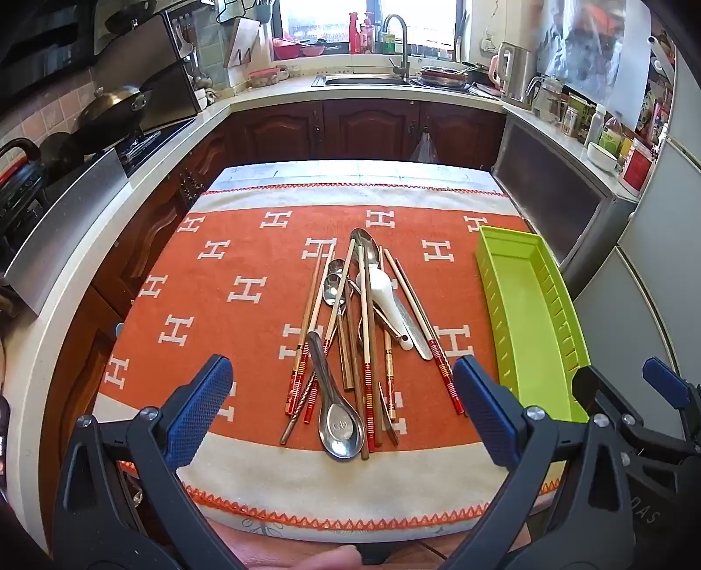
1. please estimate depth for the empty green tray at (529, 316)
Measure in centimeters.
Around 30.1 cm.
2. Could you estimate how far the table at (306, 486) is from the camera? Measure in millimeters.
Around 193 mm.
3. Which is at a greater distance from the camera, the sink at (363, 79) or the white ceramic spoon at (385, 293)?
I'd go with the sink.
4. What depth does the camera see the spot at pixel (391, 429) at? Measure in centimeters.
I'd say 22.6 cm.
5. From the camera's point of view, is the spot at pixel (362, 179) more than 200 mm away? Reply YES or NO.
YES
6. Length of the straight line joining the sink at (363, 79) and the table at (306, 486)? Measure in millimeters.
Around 1424 mm, point to point.
